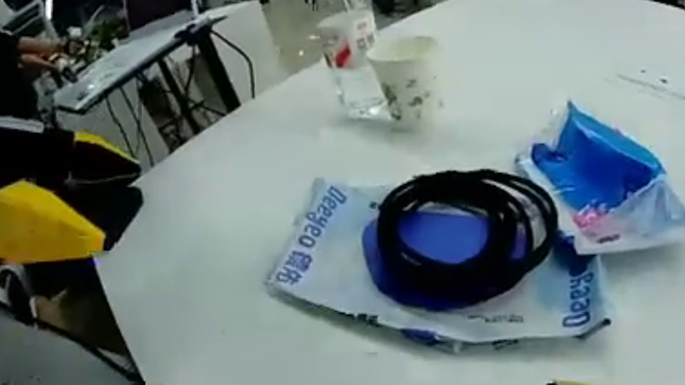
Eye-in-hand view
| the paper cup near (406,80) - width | 1.8 inches |
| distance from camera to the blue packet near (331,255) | 10.2 inches |
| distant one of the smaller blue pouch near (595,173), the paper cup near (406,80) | the paper cup |
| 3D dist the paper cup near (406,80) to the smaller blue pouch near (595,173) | 6.9 inches |
